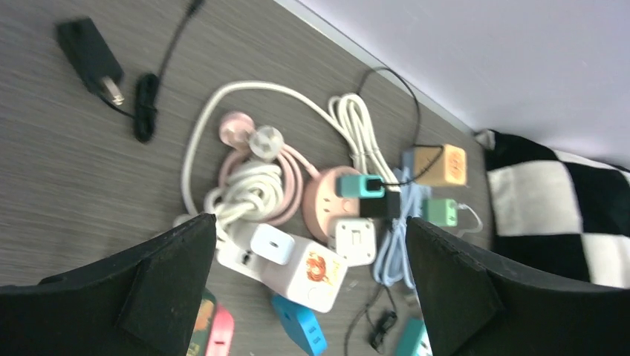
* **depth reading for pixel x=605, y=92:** 0.505 meters
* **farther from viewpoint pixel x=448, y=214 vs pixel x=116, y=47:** pixel x=448, y=214
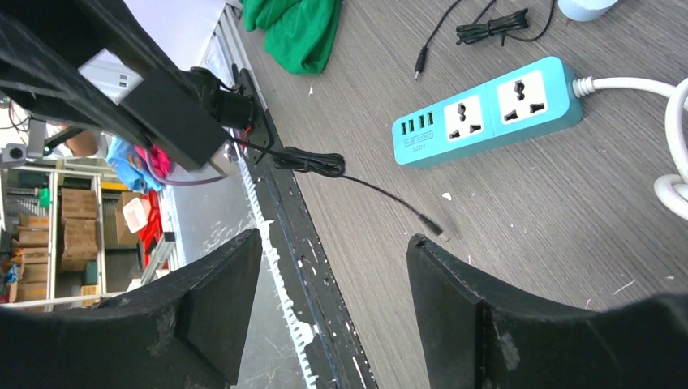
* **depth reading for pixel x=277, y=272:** 0.553 meters
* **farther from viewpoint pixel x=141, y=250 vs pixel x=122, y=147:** pixel x=141, y=250
